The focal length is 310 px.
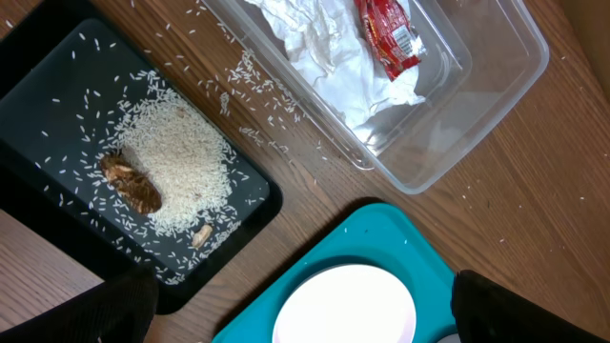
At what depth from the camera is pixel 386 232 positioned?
1.278ft

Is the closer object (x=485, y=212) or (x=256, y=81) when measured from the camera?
(x=256, y=81)

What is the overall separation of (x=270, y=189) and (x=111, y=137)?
16.8 centimetres

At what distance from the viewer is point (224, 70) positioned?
318 mm

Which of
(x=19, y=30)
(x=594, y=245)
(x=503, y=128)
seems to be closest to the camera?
(x=19, y=30)

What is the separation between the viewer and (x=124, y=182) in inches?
11.86

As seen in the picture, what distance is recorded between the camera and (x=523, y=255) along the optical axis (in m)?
0.449

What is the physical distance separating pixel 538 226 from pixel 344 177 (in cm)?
30.8

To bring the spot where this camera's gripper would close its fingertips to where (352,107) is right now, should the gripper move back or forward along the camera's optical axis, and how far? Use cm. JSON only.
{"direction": "forward", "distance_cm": 22.8}

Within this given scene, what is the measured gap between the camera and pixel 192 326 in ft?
1.195

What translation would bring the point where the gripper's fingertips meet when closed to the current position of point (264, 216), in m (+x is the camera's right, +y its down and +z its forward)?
(-0.047, 0.016, 0.255)

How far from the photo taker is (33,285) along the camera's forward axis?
1.050ft

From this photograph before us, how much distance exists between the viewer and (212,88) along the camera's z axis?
319 millimetres

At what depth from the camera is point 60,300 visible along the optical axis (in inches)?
12.93

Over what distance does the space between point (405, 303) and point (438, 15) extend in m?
0.350

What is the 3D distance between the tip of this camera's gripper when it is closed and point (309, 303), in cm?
31.4

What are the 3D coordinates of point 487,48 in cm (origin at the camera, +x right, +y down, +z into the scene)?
(18.7, -13.0, 31.9)

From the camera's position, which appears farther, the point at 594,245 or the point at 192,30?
the point at 594,245

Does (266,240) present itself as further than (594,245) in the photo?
No

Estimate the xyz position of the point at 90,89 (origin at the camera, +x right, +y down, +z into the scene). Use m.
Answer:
(-0.209, -0.081, 0.294)

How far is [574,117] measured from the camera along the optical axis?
0.420 m

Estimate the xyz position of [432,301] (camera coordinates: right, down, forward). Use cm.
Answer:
(17.3, 17.9, 42.7)

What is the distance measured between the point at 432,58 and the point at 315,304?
1.067ft

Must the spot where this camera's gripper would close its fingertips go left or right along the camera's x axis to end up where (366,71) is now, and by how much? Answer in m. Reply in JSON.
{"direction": "right", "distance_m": 0.062}

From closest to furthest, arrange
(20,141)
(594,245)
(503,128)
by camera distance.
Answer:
(20,141)
(503,128)
(594,245)

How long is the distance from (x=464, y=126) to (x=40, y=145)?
0.408 m

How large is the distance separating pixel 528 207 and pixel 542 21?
0.801ft
